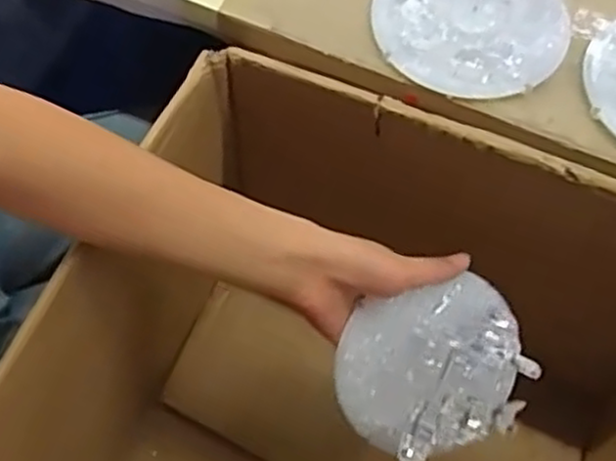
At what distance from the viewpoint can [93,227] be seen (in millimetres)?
401

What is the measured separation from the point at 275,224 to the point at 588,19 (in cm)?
27.1

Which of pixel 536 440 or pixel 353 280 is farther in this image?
pixel 536 440

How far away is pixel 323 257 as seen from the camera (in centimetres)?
46.4

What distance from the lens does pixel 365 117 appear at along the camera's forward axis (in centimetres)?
50.2

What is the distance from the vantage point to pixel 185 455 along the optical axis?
27.55 inches

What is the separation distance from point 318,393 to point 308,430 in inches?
1.31

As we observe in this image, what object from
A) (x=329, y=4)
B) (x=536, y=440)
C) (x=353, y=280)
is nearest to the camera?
(x=353, y=280)

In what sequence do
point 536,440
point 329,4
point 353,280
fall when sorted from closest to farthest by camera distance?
point 353,280
point 329,4
point 536,440

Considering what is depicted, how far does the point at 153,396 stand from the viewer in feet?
2.32

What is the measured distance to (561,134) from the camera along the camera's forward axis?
0.48 metres

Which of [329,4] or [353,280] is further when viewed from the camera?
[329,4]

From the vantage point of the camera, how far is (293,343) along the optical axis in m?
0.71

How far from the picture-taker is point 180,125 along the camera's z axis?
532mm

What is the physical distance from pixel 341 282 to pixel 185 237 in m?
0.11

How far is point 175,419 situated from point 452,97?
41.0 cm

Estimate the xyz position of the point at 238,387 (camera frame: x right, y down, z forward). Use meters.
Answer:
(-0.067, 0.145, 0.702)

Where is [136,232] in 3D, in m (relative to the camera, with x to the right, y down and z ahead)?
(-0.098, 0.001, 0.410)

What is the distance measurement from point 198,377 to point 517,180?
368mm

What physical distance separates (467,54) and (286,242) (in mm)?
177

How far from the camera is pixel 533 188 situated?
0.48 metres

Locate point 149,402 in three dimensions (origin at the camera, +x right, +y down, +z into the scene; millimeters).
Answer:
(-153, 162, 706)
